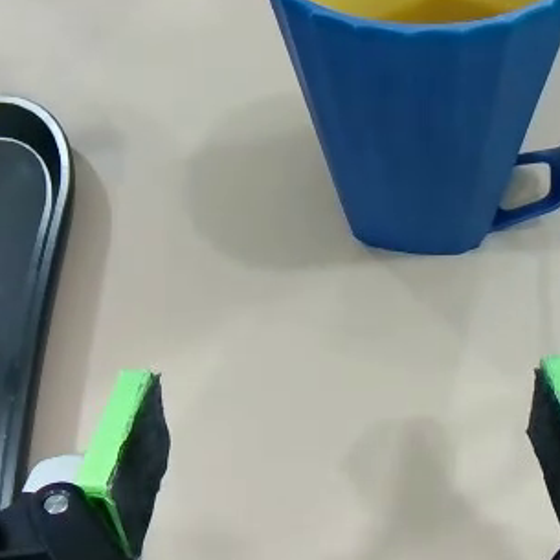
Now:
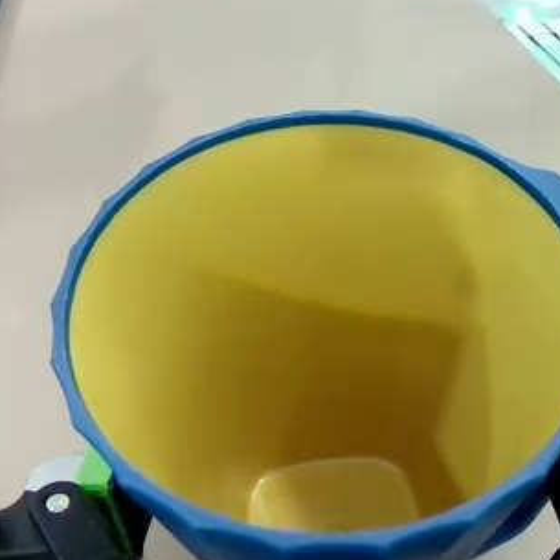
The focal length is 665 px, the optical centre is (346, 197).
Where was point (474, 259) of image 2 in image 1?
out of view
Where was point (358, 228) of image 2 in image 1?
out of view
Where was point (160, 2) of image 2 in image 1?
out of view
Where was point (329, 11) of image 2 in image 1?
out of view
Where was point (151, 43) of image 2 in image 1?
out of view
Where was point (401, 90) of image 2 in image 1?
out of view
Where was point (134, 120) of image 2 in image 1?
out of view
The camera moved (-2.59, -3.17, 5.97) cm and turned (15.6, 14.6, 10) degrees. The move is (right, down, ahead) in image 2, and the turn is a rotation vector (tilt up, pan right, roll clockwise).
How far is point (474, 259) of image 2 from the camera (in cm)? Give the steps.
Same point in image 1: out of view, so can't triangulate
Depth by eye ≈ 12.4 cm
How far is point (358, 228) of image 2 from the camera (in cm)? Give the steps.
Same point in image 1: out of view, so can't triangulate
Depth by eye ≈ 13.1 cm
